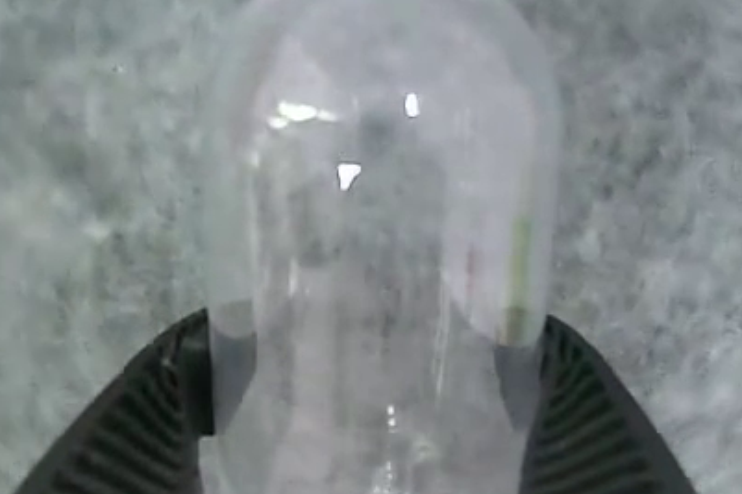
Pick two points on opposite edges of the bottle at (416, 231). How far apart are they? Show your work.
True size ≈ 5.6 cm
Opposite edges: (204, 220), (551, 239)
Size in the image = √((551 − 204)² + (239 − 220)²) = 348 px
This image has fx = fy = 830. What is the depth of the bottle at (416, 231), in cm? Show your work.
Distance = focal length × true size ÷ size in the image = 830 × 5.6 ÷ 348 = 13.4 cm
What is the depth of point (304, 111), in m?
0.128
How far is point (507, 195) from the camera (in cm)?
13.2
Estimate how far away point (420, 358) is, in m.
0.134
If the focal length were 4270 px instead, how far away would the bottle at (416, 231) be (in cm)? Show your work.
Distance = focal length × true size ÷ size in the image = 4270 × 5.6 ÷ 348 = 68.7 cm
